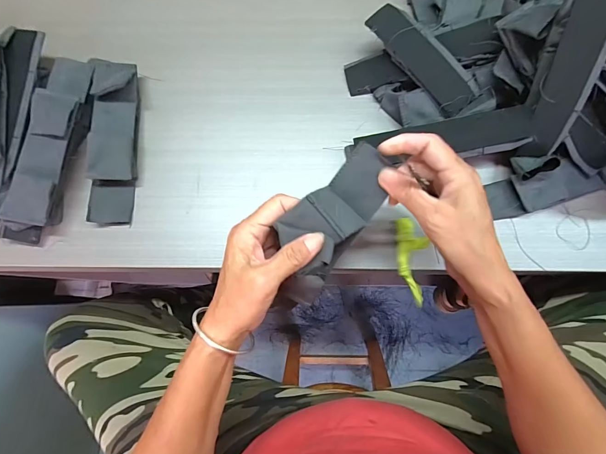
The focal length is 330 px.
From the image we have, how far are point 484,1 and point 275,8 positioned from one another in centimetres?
27.5

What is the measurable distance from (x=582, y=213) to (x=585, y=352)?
0.16m

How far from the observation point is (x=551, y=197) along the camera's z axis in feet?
1.18

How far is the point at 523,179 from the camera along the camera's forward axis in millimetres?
352

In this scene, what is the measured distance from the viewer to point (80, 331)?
1.544 ft

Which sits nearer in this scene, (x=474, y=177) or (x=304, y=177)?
(x=474, y=177)

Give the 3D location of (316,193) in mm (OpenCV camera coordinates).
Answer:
(11, -27, 268)

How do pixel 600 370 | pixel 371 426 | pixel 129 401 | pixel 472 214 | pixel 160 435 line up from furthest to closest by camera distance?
pixel 129 401, pixel 600 370, pixel 371 426, pixel 160 435, pixel 472 214

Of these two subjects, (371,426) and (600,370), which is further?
(600,370)

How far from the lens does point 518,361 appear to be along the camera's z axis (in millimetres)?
260

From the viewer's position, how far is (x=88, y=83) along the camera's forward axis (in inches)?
16.09

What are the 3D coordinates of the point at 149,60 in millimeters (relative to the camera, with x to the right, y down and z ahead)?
(-203, -221, 447)

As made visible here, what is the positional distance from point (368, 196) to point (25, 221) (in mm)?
374

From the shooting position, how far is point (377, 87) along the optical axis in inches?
15.92

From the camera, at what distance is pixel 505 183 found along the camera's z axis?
0.37 meters

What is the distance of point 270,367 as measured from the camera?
105.8 centimetres

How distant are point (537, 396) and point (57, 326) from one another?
0.57 m

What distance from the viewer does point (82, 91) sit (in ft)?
1.33

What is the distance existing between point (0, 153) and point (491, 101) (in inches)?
21.64

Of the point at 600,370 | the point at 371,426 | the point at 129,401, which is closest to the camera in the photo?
the point at 371,426

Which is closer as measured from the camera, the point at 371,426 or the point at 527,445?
the point at 527,445

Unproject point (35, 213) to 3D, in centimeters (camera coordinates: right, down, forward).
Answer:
(-29.3, -1.5, 37.9)

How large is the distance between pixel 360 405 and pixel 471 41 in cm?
43.4
